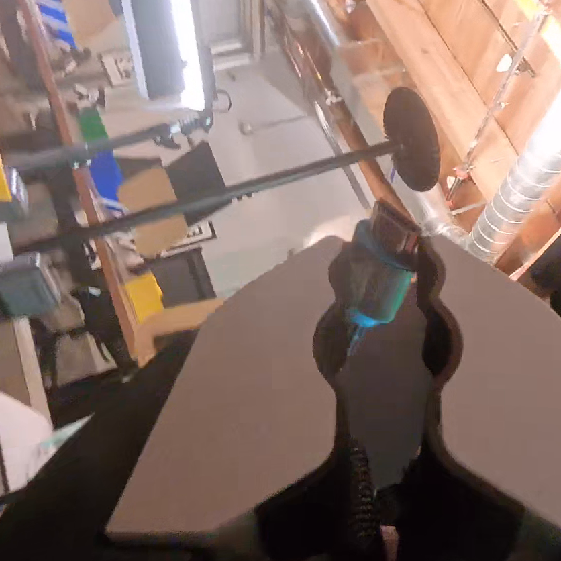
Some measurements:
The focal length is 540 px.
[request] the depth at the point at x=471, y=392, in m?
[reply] 0.08
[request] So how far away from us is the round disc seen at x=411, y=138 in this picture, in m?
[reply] 2.00
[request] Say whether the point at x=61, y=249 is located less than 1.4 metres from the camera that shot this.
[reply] no
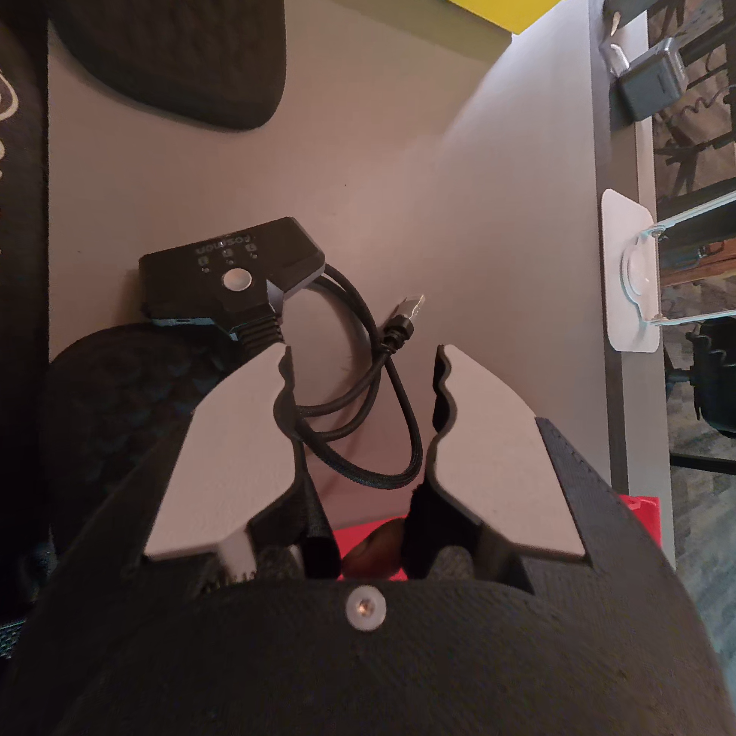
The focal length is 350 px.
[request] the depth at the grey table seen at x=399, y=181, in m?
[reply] 0.30
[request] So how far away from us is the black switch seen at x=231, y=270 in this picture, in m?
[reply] 0.18
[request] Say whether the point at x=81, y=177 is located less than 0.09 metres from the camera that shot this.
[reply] no
